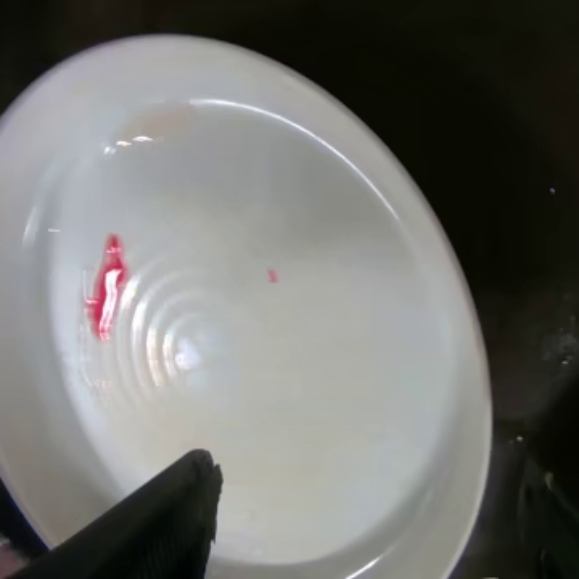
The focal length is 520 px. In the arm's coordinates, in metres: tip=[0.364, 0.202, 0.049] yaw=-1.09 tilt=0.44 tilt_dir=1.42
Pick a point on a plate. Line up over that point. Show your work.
Plate: at (211, 296)
Spot straight below the gripper: (435, 383)
Offset right in the picture ≈ -0.073 m
Offset up in the picture ≈ 0.019 m
Picture right, in the arm's axes = (cos(yaw), sin(yaw)) = (cos(-1.09), sin(-1.09)) = (0.462, -0.887)
Picture up, in the arm's axes = (-sin(yaw), cos(yaw)) = (0.887, 0.462)
Move = offset right * picture right + offset up * picture up = -0.073 * (0.462, -0.887) + 0.019 * (0.887, 0.462) = (-0.017, 0.074) m
Goal = tip + move = (0.364, 0.202) + (-0.017, 0.074) = (0.347, 0.276) m
Distance to move = sqrt((-0.017)^2 + 0.074^2) = 0.076 m
Lined up already (within 0.02 m)? 0.076 >= 0.02, so no
